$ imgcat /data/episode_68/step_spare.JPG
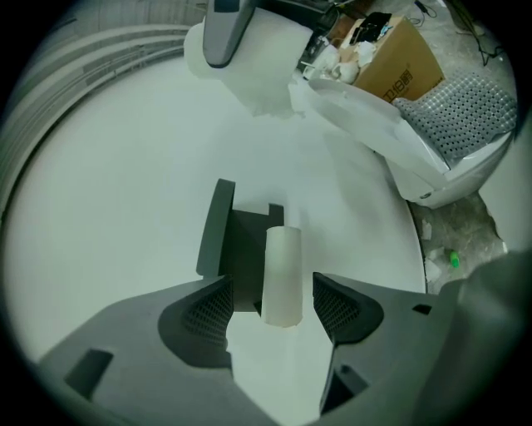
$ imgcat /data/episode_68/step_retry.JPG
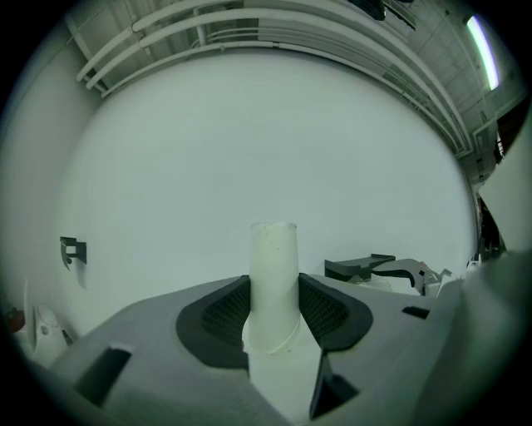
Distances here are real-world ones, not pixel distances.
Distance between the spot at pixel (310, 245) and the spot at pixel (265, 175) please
0.220 m
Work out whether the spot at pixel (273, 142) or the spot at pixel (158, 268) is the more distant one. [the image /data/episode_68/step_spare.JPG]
the spot at pixel (273, 142)
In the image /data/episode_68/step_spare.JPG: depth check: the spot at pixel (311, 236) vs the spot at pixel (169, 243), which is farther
the spot at pixel (311, 236)
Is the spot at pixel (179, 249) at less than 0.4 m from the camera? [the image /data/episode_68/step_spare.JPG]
yes
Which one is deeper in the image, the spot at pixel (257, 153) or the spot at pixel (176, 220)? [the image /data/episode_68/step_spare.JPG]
the spot at pixel (257, 153)
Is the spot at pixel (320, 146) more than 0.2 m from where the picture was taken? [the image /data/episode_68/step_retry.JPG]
yes
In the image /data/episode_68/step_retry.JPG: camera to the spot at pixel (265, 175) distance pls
0.333 m
